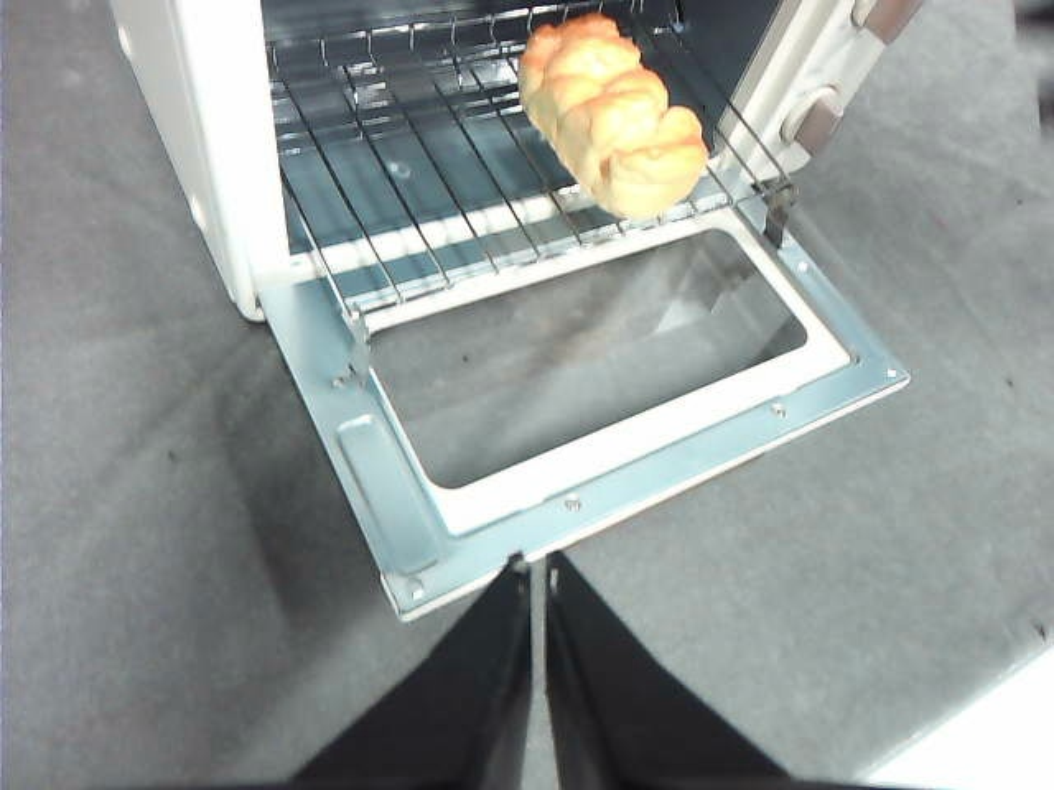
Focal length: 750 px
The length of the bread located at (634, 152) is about 11.2cm.
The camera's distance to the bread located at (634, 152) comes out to 34.3cm.
